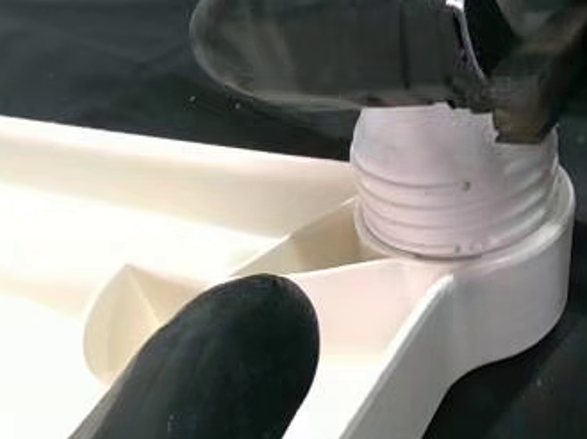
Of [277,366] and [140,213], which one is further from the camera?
[140,213]

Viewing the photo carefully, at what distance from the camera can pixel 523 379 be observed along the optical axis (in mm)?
173

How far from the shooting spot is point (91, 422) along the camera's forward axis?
2.79 inches

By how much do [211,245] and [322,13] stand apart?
120mm

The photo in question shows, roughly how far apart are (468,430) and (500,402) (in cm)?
1.1

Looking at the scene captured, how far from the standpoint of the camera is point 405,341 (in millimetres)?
153

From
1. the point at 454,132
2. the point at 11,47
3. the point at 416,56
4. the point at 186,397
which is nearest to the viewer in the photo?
the point at 186,397

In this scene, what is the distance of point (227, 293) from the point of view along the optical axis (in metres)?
0.088

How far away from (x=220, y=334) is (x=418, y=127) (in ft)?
0.312

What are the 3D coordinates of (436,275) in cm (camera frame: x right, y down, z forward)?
(3.5, 1.4, 17.4)

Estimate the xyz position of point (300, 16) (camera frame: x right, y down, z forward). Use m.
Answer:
(0.002, -0.034, 0.126)

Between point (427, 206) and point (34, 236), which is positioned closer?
point (427, 206)

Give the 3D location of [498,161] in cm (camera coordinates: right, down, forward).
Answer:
(4.7, -1.3, 16.3)

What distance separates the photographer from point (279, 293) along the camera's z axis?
0.093 meters

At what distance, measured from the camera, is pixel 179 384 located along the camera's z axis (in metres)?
0.072

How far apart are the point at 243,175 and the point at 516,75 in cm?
12.3

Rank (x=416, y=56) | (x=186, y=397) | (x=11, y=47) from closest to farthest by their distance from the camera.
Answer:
(x=186, y=397)
(x=416, y=56)
(x=11, y=47)

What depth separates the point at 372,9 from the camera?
0.389 ft

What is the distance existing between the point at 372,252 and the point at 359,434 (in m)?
0.059

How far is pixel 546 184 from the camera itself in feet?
0.568

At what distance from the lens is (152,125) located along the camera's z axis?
0.316 meters

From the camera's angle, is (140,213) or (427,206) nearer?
(427,206)

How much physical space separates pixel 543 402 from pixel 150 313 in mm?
109
